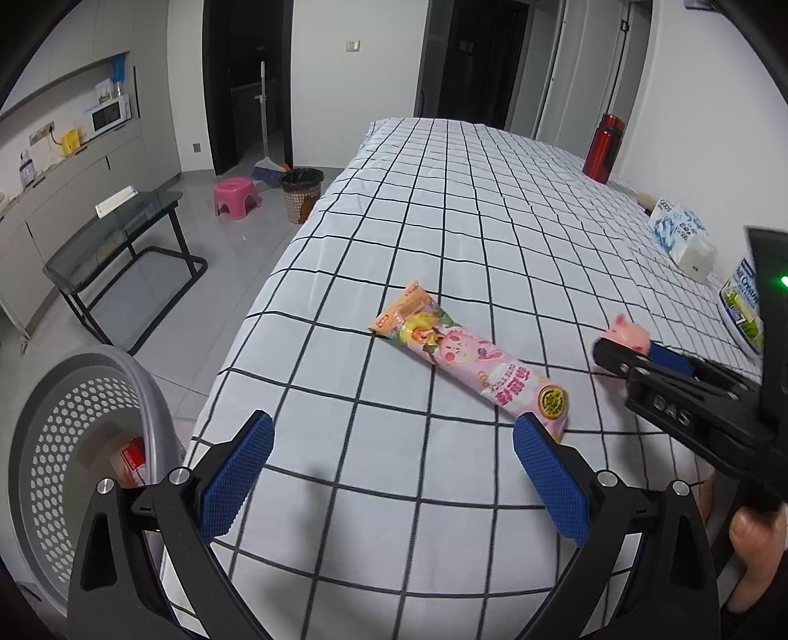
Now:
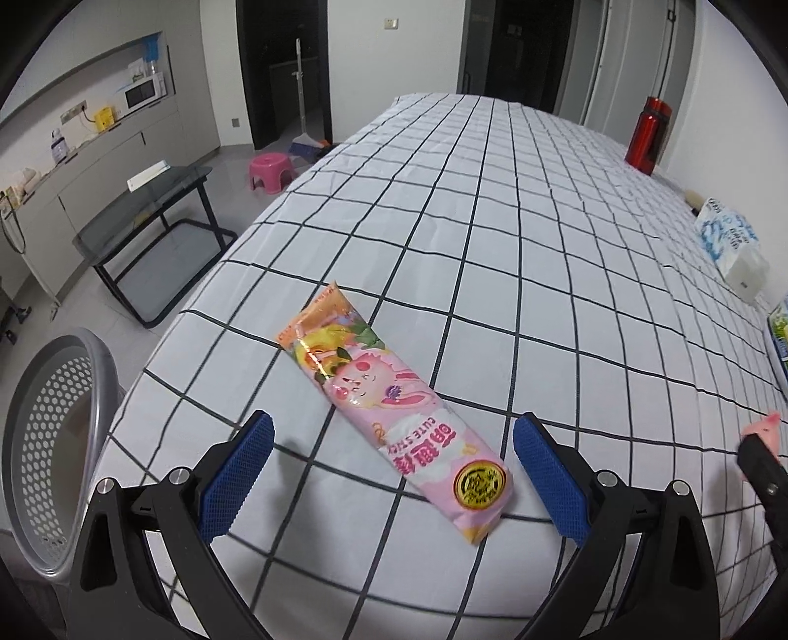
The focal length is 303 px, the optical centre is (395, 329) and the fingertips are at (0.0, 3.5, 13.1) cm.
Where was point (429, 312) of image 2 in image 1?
[476, 302]
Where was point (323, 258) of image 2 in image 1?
[381, 266]
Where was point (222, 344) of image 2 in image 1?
[315, 338]
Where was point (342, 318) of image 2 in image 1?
[427, 307]
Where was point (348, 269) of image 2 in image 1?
[405, 274]
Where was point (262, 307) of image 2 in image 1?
[343, 306]
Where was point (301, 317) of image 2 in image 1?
[397, 307]
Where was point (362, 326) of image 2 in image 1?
[441, 312]
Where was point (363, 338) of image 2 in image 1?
[444, 321]
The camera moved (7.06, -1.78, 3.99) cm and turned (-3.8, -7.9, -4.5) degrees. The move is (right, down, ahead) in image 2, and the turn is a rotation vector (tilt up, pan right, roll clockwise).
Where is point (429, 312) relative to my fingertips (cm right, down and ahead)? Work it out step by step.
In image 1: (476, 302)
Lens distortion: small
With the camera's turn undone = (476, 302) rotated by (3.8, 7.9, 4.5) degrees = (526, 288)
Disparity in x = 526 - 429 = 97 px
Pixels from centre = 526 - 395 = 131 px
Depth = (focal length × move right - pixels from centre × move ahead) / disparity = (303 × 7.06 - 131 × 3.99) / 97 = (2139.18 - 522.69) / 97 = 1616.49 / 97 = 16.7 cm
Right of the camera = (x - centre x) × depth / focal length = (429 - 395) × 16.7 / 303 = 1.9 cm
Down from the camera = (y - centre y) × depth / focal length = (312 - 329) × 16.7 / 303 = -0.9 cm
From the fingertips = (right, down, depth) - fingertips = (1.9, -0.9, 16.7) - (0.0, 3.5, 13.1) = (1.9, -4.4, 3.6) cm
Would closing now pinch that exact spot? no
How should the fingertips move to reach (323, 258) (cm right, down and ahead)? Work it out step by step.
In image 1: (381, 266)
Lens distortion: small
With the camera's turn undone = (381, 266) rotated by (3.8, 7.9, 4.5) degrees = (429, 245)
Disparity in x = 429 - 323 = 106 px
Pixels from centre = 429 - 395 = 34 px
Depth = (focal length × move right - pixels from centre × move ahead) / disparity = (303 × 7.06 - 34 × 3.99) / 106 = (2139.18 - 135.66) / 106 = 2003.52 / 106 = 18.9 cm
Right of the camera ≈ -4.6 cm
Down from the camera ≈ -4.6 cm
From the fingertips = (right, down, depth) - fingertips = (-4.6, -4.6, 18.9) - (0.0, 3.5, 13.1) = (-4.6, -8.1, 5.8) cm
Would closing now pinch that exact spot? no
